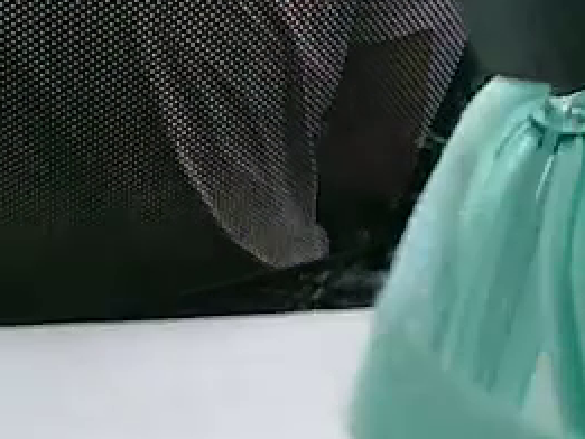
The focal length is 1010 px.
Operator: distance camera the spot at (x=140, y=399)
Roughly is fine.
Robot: 43 centimetres
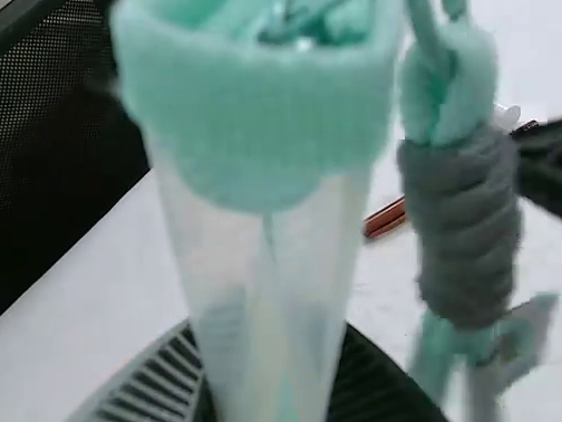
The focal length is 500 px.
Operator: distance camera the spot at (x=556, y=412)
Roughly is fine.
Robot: 23 centimetres
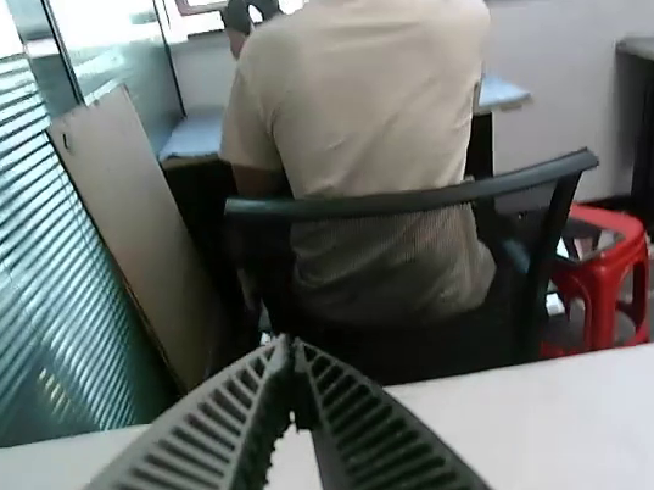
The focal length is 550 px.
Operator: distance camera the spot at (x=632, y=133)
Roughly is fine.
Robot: 221 centimetres
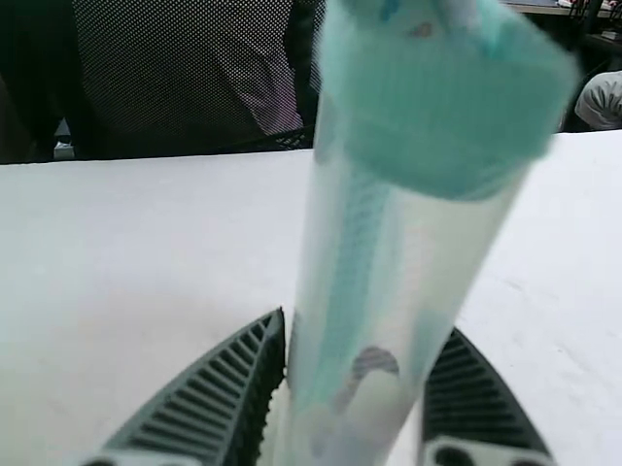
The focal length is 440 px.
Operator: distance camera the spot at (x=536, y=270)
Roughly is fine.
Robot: 33 centimetres
